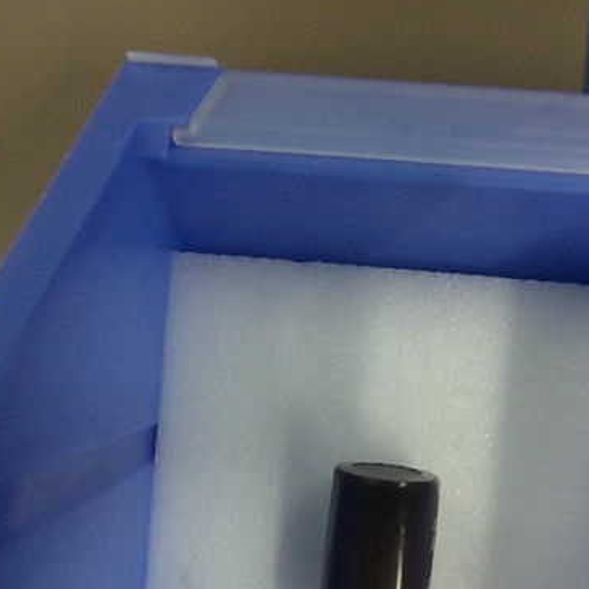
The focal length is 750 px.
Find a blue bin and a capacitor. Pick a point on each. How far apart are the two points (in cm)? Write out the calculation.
Blue bin: at (23, 442), depth ≈ 14.8 cm
Capacitor: at (381, 565), depth ≈ 19.1 cm
Offset across the image ≈ 8.2 cm
Depth offset = 19.1 − 14.8 = 4.3 cm
Straight-line distance = √(offset across the image² + depth offset²) = √(8.2² + 4.3²) = 9.3 cm
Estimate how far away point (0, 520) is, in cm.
14.2
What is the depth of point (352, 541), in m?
0.193
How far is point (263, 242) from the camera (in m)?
0.225
